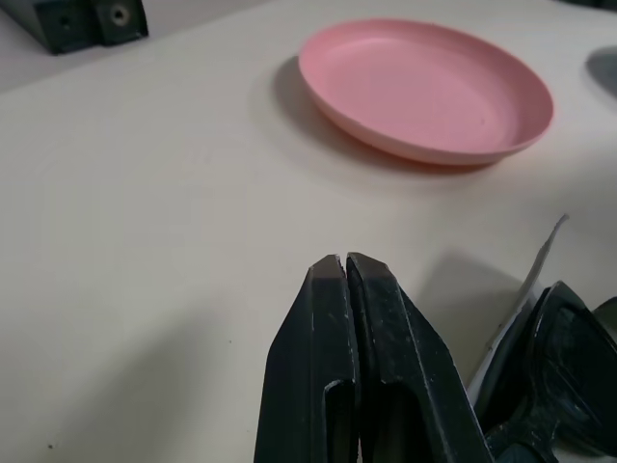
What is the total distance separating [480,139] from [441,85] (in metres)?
0.074

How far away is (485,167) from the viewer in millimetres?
255

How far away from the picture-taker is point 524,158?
26.6 cm

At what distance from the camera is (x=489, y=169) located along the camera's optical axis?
0.831 feet

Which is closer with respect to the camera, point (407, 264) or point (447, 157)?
point (407, 264)

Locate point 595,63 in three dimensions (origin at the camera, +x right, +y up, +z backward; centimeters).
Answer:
(29.4, 17.9, -38.6)

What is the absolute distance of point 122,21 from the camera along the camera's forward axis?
0.320 m

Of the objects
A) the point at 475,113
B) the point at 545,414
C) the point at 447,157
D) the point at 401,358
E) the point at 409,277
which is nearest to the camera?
the point at 401,358

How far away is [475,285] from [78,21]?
14.16 inches

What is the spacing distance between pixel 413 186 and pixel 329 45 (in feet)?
0.524

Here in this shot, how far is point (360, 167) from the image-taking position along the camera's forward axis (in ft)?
0.793

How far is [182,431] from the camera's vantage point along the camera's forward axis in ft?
0.421

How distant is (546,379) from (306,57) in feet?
0.843

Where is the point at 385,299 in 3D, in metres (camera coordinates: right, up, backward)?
(0.014, -0.012, -0.072)

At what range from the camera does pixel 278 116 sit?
0.889 feet

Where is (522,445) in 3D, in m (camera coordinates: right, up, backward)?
(0.071, -0.070, -0.126)

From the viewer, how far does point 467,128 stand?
274 millimetres

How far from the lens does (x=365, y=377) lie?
2.44 inches

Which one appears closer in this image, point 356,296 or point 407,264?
point 356,296

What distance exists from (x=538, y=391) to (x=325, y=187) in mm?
144

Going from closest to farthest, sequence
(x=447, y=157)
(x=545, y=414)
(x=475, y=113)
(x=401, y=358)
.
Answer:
(x=401, y=358) → (x=545, y=414) → (x=447, y=157) → (x=475, y=113)

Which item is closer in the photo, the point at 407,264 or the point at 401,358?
the point at 401,358
